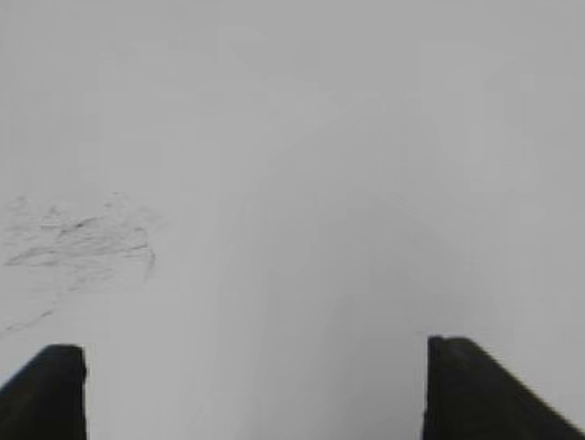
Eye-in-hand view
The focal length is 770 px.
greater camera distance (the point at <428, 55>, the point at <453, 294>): The point at <428, 55>.
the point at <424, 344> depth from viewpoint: 36cm.
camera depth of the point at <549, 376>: 36cm.
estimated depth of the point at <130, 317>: 37cm.
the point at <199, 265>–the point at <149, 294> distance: 3cm.
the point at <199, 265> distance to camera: 38cm.
